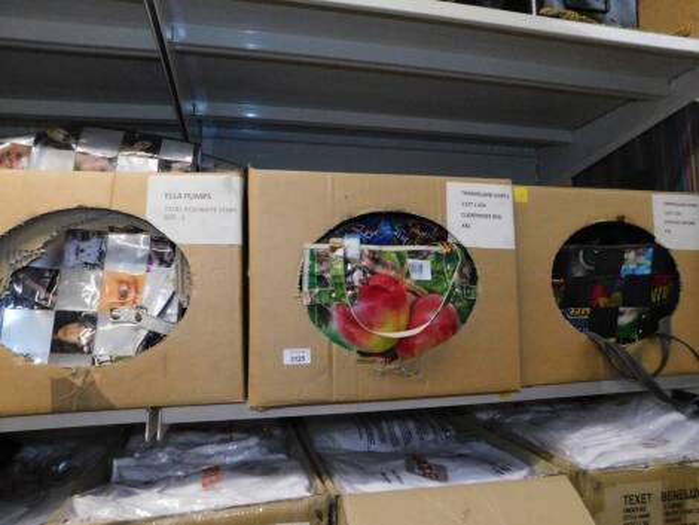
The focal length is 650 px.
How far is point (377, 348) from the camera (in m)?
0.94
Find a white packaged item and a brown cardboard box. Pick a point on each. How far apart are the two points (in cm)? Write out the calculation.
White packaged item: pixel (195, 476), depth ≈ 99.3 cm
Brown cardboard box: pixel (329, 363), depth ≈ 93.0 cm
Offset across the image ≈ 27.5 cm
Depth offset = 99.3 - 93.0 = 6.3 cm
Total distance = √(offset across the image² + depth offset²) = √(27.5² + 6.3²) = 28.2 cm
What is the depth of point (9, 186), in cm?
87.7
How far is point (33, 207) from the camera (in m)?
0.88
